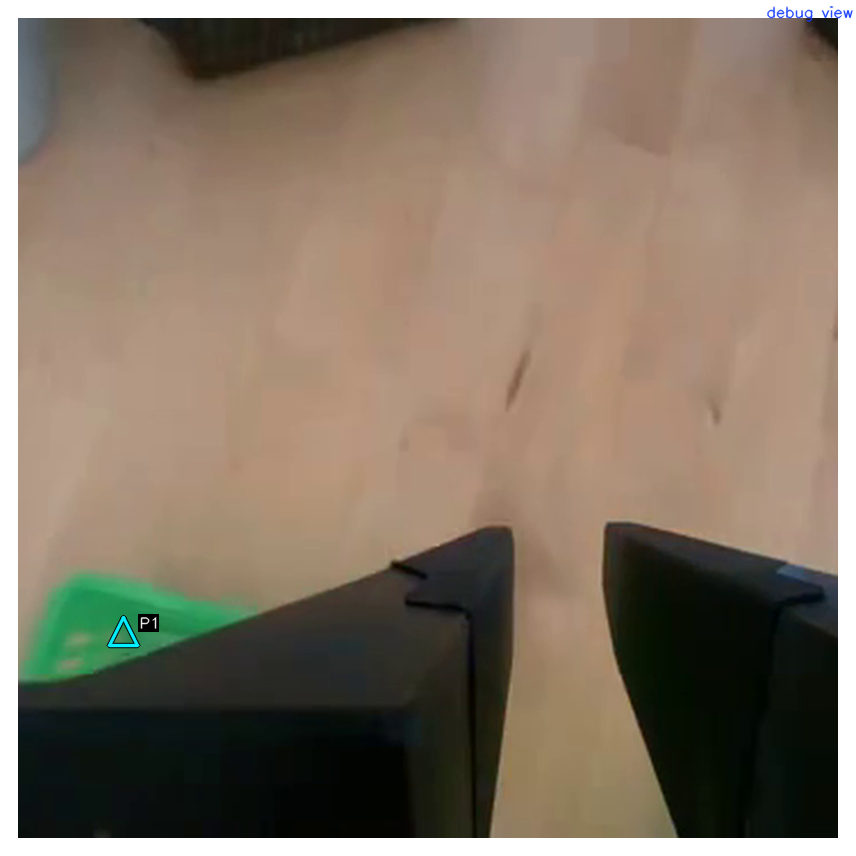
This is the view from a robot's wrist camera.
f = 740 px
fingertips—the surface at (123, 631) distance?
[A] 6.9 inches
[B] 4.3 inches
[A] 6.9 inches
